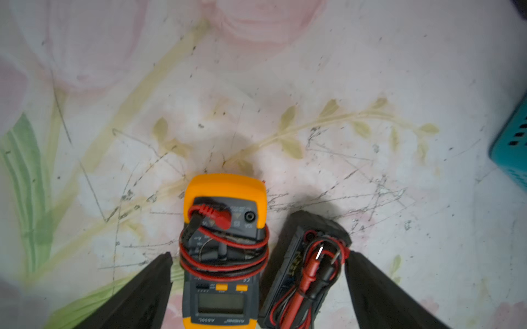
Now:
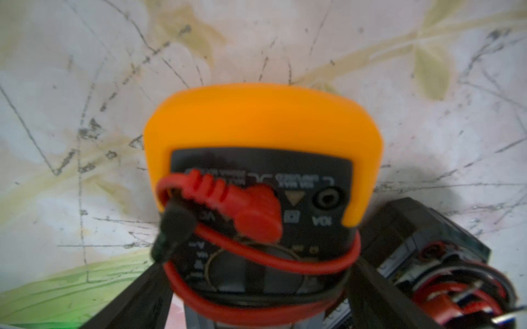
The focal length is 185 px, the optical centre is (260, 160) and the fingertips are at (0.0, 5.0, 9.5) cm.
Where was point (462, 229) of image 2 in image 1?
[330, 223]
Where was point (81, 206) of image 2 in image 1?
[116, 240]
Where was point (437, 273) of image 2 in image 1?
[312, 247]
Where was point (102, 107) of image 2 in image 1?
[134, 183]
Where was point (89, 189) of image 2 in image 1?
[122, 228]
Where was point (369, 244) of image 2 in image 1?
[283, 241]
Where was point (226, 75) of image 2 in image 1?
[194, 162]
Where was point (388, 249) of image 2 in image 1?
[289, 240]
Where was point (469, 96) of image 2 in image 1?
[315, 154]
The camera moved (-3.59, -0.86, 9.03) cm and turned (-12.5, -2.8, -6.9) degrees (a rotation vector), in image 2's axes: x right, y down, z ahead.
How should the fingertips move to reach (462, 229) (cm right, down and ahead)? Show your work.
In image 1: (330, 223)
Lens distortion: small
Without the rotation = (330, 223) rotated by (12.5, 2.8, 6.9) degrees = (331, 189)
Disparity in x = 331 - 462 = -131 px
Pixels from centre = 331 - 260 = 71 px
Depth = (focal length * move right - pixels from centre * move ahead) / disparity = (185 * (-3.59) - 71 * 9.03) / (-131) = (-664.15 - 641.13) / (-131) = -1305.28 / (-131) = 10.0 cm
Right of the camera: about 11.0 cm
Down from the camera: about 3.5 cm
From the fingertips = (right, down, depth) - fingertips = (11.0, 3.5, 10.0) - (0.0, 5.0, 9.5) = (11.0, -1.5, 0.5) cm
Between the fingers? no
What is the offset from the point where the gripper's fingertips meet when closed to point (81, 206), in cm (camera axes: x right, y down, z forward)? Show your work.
In image 1: (116, 240)
Lens distortion: small
Without the rotation = (116, 240) rotated by (12.5, 2.8, 6.9) degrees = (132, 178)
Disparity in x = 132 - 81 = 51 px
Pixels from centre = 132 - 260 = -128 px
Depth = (focal length * move right - pixels from centre * move ahead) / disparity = (185 * (-3.59) - (-128) * 9.03) / 51 = (-664.15 - (-1155.84)) / 51 = 491.69 / 51 = 9.6 cm
Right of the camera = (x - centre x) * depth / focal length = (81 - 260) * 9.6 / 185 = -9.3 cm
Down from the camera = (y - centre y) * depth / focal length = (206 - 160) * 9.6 / 185 = 2.4 cm
From the fingertips = (right, down, depth) - fingertips = (-9.3, 2.4, 9.6) - (0.0, 5.0, 9.5) = (-9.3, -2.6, 0.1) cm
Between the fingers? no
